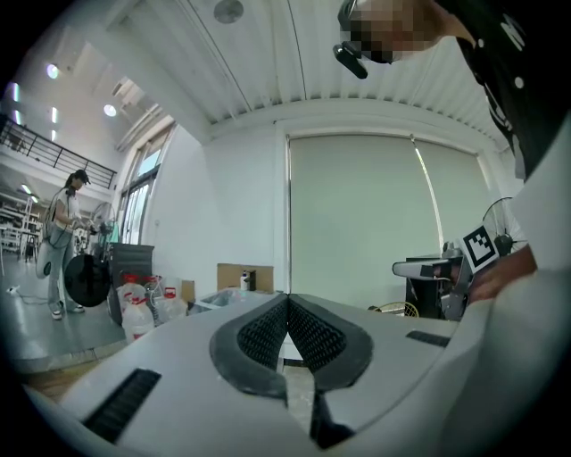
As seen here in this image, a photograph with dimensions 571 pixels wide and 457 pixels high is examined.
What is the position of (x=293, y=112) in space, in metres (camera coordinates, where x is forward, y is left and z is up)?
(1.259, -0.090, 1.296)

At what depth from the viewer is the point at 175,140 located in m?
1.89

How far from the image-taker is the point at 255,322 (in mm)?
69

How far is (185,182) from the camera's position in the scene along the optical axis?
5.254 ft

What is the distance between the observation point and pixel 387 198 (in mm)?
1138

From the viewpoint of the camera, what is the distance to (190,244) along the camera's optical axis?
143.7cm

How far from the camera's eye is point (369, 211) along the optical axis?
46.01 inches

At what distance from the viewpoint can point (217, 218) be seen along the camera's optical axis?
1.38 metres

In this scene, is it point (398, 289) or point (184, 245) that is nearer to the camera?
point (398, 289)

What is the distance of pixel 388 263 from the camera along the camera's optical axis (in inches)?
41.66

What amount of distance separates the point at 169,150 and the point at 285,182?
250.1 cm

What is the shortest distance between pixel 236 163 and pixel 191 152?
1.02m

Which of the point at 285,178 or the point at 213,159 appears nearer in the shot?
the point at 285,178

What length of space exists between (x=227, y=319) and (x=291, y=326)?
57 millimetres

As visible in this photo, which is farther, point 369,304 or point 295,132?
point 295,132

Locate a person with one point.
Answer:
(62,242)

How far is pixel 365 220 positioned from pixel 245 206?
1173 mm

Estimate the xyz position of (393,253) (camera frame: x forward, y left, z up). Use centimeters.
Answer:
(106.2, -101.9, -24.9)
